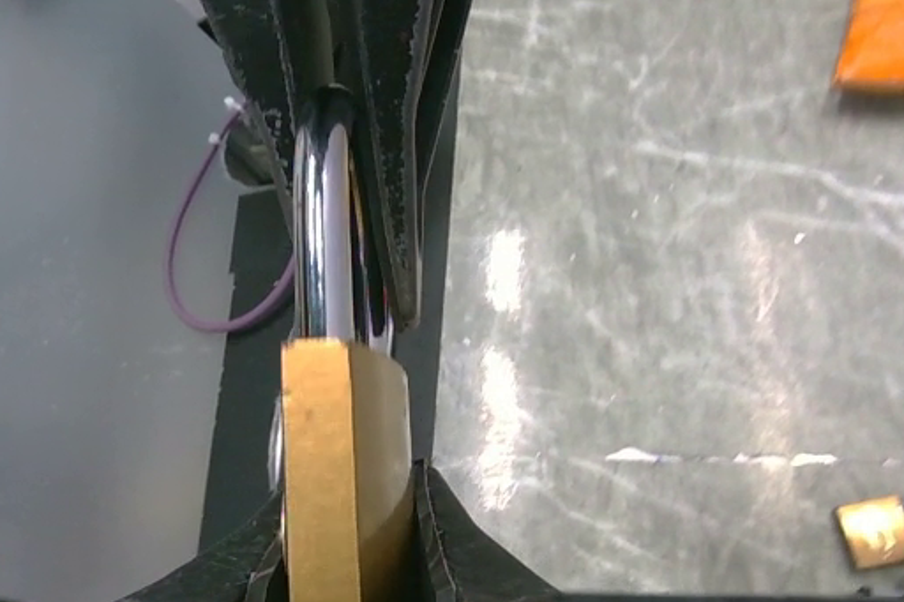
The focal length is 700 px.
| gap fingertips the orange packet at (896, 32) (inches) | 16.3 |
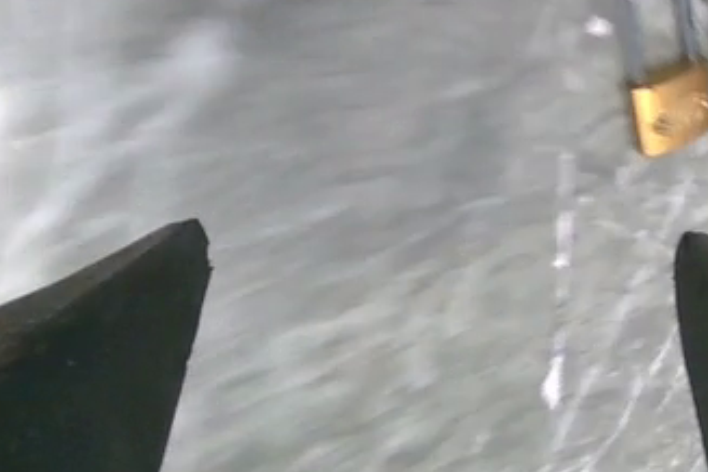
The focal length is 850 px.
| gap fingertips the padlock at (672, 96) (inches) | 6.1 |
